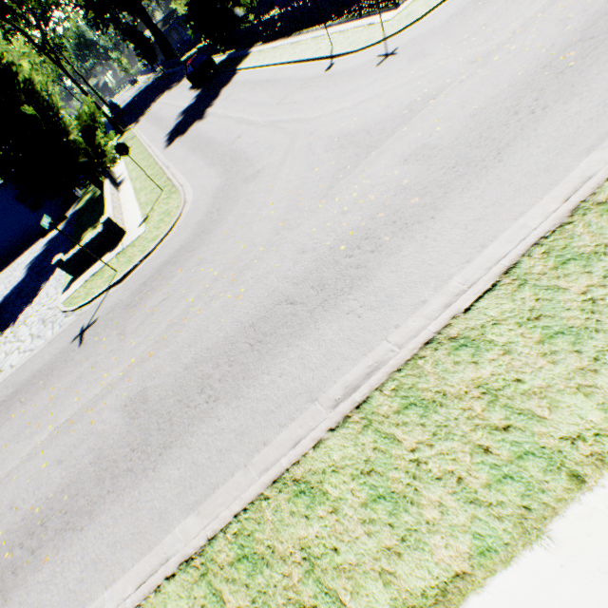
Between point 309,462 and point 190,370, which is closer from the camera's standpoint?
point 309,462

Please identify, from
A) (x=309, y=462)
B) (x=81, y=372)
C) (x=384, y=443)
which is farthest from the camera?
(x=81, y=372)

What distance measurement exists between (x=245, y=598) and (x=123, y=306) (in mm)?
8224

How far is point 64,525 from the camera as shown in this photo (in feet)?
17.5

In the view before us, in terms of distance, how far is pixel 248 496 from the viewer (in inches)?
157

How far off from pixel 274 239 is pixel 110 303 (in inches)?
241

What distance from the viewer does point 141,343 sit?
751 centimetres

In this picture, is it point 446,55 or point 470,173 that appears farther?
point 446,55

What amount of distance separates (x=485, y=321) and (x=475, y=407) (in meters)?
1.10

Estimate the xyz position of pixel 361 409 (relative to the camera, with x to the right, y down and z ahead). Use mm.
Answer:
(743, 1370, 3932)

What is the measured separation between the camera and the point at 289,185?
852 cm

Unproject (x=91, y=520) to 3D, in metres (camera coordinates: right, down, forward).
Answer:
(-3.58, 3.64, 5.12)

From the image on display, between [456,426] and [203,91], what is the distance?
98.0 feet

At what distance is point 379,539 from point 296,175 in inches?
327

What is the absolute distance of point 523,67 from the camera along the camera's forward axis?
21.5 ft

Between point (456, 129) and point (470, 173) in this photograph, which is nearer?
point (470, 173)

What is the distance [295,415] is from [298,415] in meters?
0.05

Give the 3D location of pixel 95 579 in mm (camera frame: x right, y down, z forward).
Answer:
(-3071, 4050, 4477)

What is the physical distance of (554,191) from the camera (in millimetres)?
4551

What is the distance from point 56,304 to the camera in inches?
471

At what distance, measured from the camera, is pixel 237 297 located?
6.70m

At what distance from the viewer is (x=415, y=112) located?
299 inches

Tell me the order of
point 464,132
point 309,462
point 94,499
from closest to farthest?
point 309,462 < point 94,499 < point 464,132
